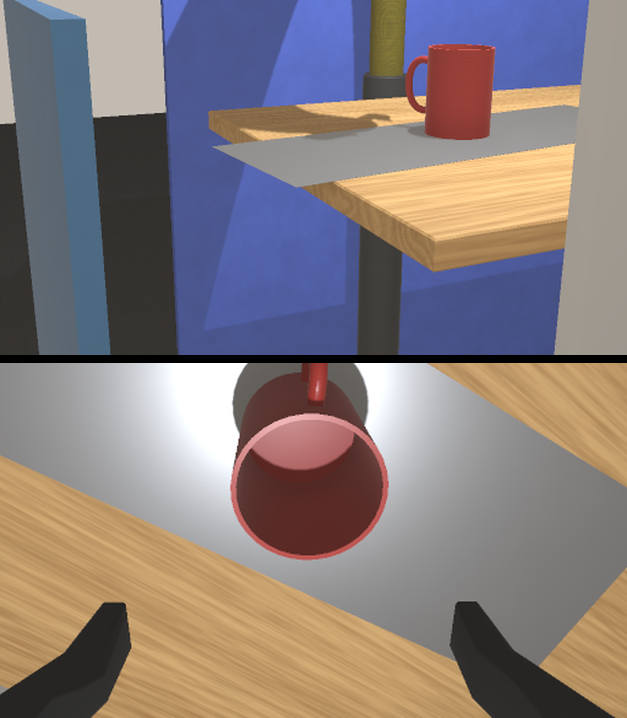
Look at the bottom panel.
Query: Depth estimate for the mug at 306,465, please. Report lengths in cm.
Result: 39.7cm
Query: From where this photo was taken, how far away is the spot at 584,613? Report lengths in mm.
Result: 489mm
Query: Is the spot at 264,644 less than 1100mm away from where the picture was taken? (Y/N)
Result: Y
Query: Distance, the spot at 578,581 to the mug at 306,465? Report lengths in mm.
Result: 267mm
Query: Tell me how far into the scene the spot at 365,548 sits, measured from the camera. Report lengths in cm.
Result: 44.0cm
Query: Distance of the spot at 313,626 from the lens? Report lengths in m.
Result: 0.474m
